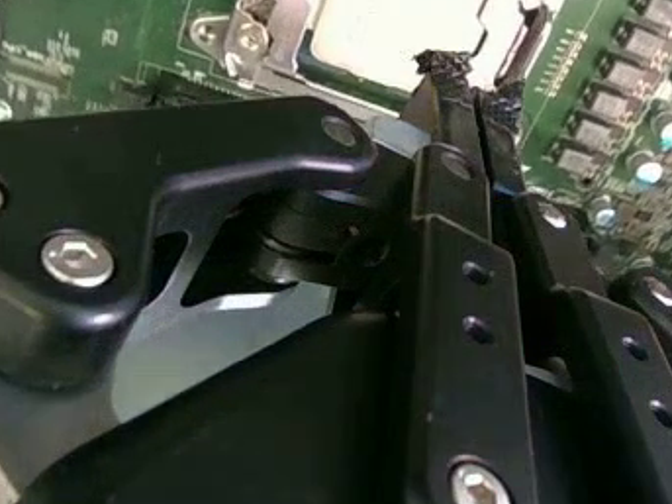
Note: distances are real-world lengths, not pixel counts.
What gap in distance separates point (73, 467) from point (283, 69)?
16.9cm

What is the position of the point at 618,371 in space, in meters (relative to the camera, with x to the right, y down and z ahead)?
(0.031, 0.013, 0.086)

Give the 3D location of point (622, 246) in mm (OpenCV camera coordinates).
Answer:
(97, -2, 259)

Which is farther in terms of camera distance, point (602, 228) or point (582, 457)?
point (602, 228)

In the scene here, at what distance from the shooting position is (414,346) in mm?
79

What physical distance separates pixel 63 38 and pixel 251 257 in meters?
0.144

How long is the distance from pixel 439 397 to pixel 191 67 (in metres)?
0.175

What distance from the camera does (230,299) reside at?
108mm

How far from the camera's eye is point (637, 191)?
245 millimetres

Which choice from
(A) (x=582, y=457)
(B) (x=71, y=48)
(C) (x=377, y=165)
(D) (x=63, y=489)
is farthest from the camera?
(B) (x=71, y=48)

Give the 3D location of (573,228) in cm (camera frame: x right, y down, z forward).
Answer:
(3.8, -0.4, 12.2)

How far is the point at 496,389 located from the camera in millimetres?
76

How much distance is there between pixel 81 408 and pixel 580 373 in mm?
53

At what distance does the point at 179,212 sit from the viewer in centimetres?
9.1

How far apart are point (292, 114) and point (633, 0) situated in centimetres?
14.2

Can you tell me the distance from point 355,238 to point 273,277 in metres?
0.013

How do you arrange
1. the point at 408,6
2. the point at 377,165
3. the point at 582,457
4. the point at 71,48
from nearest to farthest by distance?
the point at 582,457, the point at 377,165, the point at 408,6, the point at 71,48

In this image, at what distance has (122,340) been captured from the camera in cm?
7.6

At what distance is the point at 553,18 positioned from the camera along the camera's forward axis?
0.206m

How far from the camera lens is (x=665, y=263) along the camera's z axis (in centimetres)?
26.2

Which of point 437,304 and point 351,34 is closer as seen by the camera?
point 437,304

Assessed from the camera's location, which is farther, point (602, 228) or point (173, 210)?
point (602, 228)

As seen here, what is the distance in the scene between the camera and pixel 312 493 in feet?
0.222
